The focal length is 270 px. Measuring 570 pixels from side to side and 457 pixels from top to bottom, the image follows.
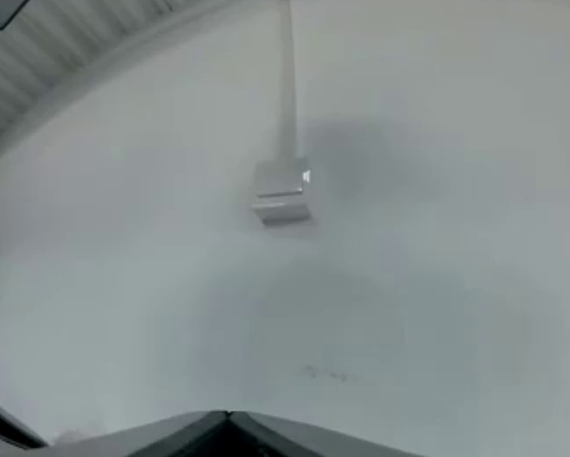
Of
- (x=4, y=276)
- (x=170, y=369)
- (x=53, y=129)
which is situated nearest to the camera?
(x=170, y=369)

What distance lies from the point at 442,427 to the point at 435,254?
0.705 feet

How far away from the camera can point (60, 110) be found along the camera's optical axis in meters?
1.012

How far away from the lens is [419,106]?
17.74 inches

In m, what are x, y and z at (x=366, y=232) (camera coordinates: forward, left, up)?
(0.379, -0.114, -0.003)

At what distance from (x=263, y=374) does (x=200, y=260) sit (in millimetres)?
213

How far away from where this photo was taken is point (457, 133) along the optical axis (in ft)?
1.349

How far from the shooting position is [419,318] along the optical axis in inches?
12.36

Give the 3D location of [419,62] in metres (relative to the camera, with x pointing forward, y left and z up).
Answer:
(0.497, -0.272, 0.333)

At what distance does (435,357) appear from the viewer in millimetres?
289

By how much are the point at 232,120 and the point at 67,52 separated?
5.079ft

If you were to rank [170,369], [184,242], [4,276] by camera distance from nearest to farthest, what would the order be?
[170,369]
[184,242]
[4,276]

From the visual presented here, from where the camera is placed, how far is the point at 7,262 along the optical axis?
2.129 feet

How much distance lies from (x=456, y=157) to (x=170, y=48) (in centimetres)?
94.5

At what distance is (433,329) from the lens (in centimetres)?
30.4

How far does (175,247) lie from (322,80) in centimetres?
43.9

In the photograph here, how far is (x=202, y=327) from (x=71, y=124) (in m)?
1.059

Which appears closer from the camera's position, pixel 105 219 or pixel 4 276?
pixel 105 219

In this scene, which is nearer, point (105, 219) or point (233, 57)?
point (105, 219)

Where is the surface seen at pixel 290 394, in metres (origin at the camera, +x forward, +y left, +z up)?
(0.306, -0.014, -0.213)

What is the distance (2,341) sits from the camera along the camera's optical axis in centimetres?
50.2

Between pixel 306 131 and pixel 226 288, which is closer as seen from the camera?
pixel 226 288

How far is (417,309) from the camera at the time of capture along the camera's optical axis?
319 mm
